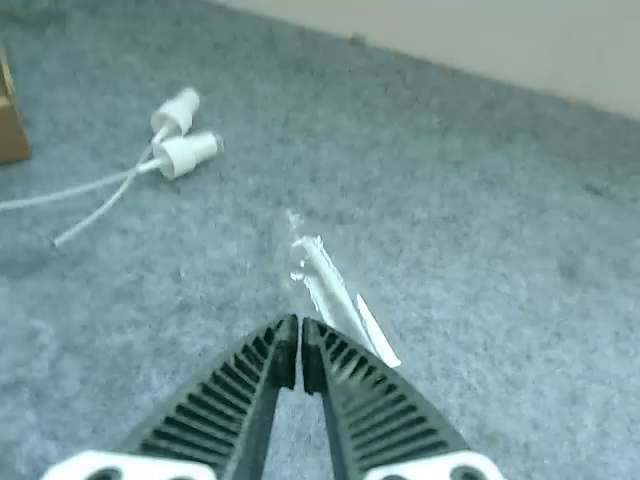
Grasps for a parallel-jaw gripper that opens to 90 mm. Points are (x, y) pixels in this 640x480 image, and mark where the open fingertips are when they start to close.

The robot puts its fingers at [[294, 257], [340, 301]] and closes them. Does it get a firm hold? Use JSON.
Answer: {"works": false, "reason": "finger_hits_object"}

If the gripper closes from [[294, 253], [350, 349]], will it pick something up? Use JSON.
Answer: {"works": false, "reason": "slips"}

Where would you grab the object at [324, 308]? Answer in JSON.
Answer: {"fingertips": [[283, 280], [347, 277]]}

